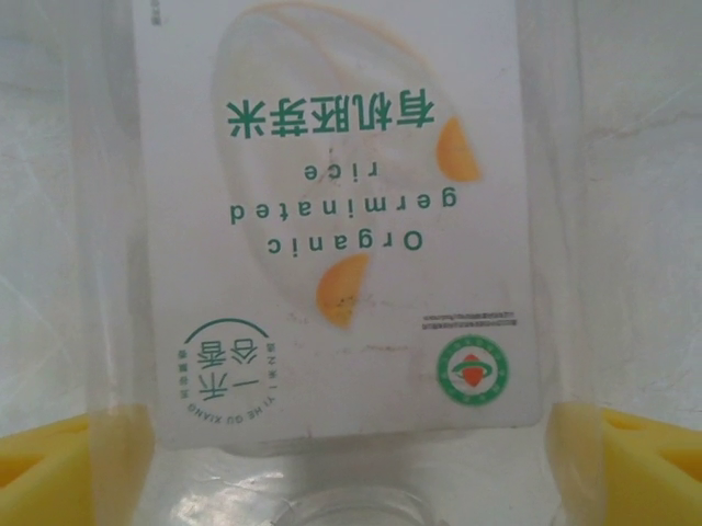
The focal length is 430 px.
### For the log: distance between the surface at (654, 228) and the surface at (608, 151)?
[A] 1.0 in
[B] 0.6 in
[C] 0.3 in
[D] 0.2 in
[A]

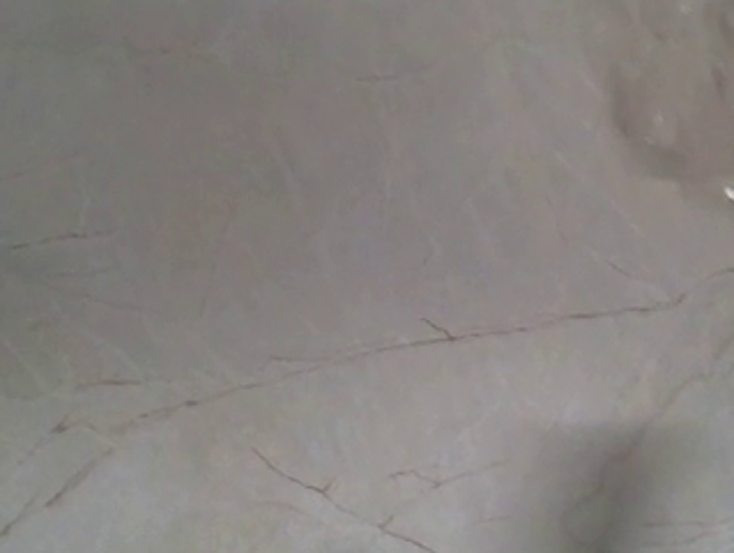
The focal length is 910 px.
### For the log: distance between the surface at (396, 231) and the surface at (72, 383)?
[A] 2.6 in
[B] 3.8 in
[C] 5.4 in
[A]

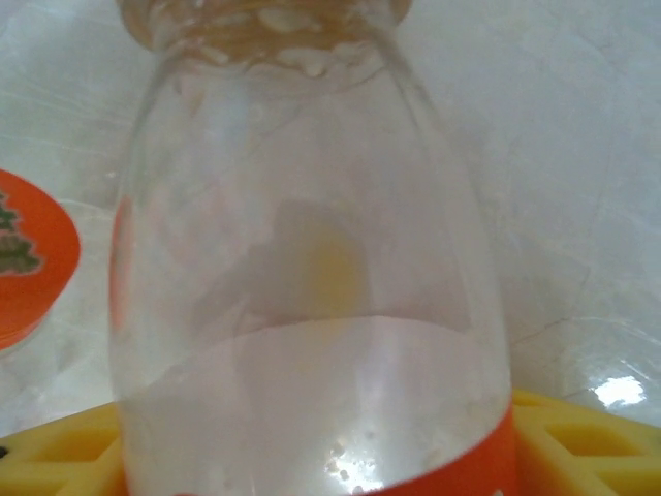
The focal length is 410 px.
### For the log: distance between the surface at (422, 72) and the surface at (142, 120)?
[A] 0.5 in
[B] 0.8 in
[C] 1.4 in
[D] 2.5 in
[D]

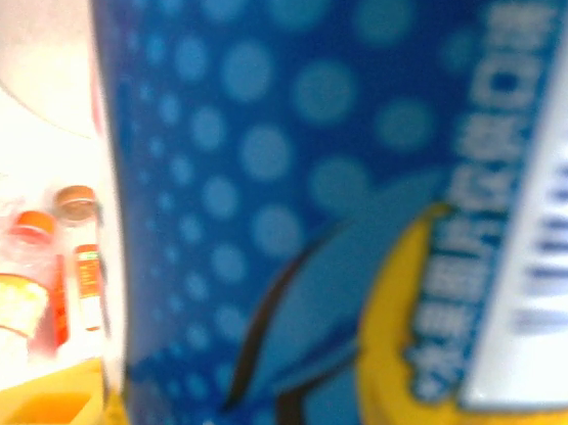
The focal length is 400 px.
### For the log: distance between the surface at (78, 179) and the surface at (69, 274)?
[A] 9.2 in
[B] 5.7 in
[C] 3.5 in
[B]

